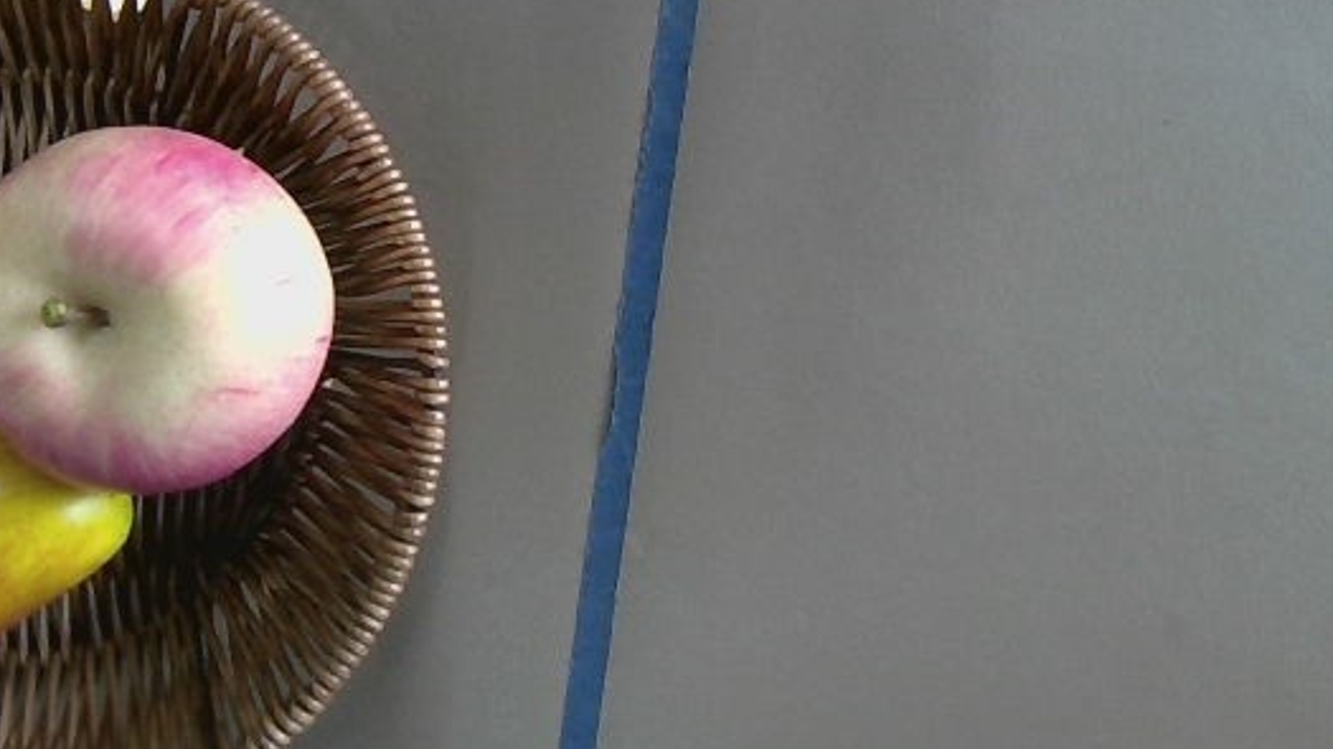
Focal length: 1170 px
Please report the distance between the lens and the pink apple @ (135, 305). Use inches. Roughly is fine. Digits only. 9
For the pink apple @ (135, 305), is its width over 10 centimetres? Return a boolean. false
